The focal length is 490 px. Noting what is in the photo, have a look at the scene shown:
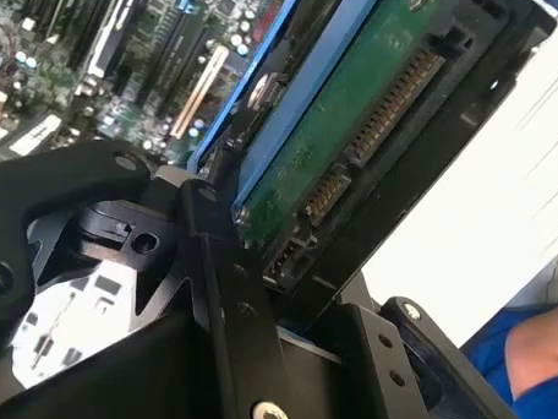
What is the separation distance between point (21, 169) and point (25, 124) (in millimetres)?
359

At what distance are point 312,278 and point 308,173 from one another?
0.077 feet

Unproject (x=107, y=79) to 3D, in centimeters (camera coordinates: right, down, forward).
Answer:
(-14.8, -11.3, 40.7)

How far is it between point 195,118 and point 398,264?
0.276 metres

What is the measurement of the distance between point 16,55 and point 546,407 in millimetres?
806

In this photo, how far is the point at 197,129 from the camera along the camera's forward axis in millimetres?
431

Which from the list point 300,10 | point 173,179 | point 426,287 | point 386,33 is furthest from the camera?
point 426,287

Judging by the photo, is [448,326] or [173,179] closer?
[173,179]

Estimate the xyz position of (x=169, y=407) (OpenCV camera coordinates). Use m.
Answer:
(-0.016, 0.029, 0.069)

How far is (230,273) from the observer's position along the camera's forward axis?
3.61 inches

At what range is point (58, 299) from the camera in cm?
53.6

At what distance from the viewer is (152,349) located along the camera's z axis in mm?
76

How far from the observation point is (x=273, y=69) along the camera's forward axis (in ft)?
0.543

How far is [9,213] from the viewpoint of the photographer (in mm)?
77

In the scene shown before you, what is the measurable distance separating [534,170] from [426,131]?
1.526 ft

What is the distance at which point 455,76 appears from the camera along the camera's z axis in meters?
0.092

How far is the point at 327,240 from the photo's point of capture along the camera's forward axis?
10.5cm

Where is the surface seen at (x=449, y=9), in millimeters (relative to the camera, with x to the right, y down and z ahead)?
(31, -36, 90)

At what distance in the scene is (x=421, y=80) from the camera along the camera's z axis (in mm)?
94

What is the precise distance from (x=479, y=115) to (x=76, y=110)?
401mm

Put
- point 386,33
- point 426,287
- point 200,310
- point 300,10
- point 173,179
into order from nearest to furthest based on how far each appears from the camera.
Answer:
point 200,310 < point 386,33 < point 173,179 < point 300,10 < point 426,287

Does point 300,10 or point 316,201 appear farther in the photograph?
point 300,10

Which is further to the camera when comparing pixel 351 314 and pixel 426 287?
pixel 426 287
